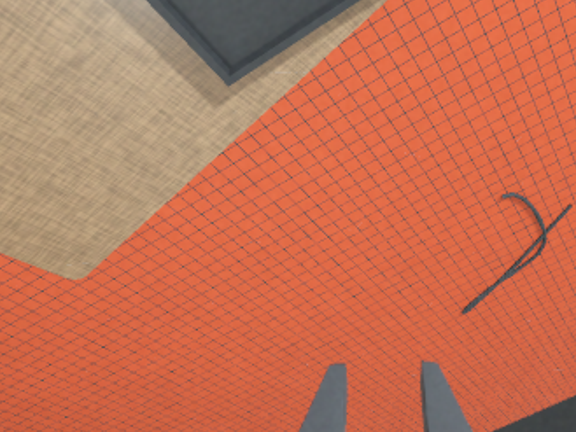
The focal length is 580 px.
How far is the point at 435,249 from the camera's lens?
527 millimetres

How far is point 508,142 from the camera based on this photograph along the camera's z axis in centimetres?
44.4

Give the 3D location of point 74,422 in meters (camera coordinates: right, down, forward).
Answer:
(-0.219, 0.217, 0.663)

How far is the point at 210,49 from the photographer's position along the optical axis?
36.6 centimetres

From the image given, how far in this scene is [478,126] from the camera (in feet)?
1.41

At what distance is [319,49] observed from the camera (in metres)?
0.38

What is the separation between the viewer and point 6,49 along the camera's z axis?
1.191 feet

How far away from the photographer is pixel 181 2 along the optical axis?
34.5 cm

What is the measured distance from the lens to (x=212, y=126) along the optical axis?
0.41 m

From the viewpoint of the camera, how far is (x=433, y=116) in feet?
1.38
